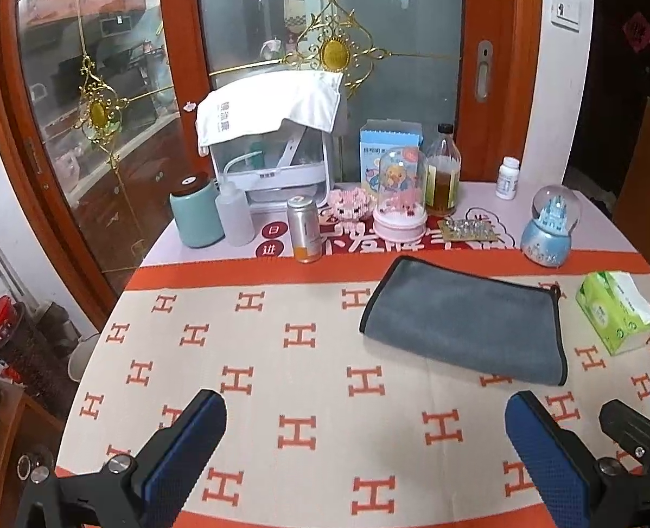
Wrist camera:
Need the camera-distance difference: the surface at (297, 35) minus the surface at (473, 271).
Roughly 9.9 centimetres
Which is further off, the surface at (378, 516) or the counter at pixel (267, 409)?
The counter at pixel (267, 409)
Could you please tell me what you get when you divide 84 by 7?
Dividing 84 by 7 gives 12.
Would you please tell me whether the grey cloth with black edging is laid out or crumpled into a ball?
The grey cloth is lying flat on the table.
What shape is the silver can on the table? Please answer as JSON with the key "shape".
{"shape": "cylinder"}
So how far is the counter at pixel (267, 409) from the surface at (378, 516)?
Roughly 19.1 centimetres
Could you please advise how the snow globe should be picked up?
Gently, by its sturdy base
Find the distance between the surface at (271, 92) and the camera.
Roughly 58.6 centimetres
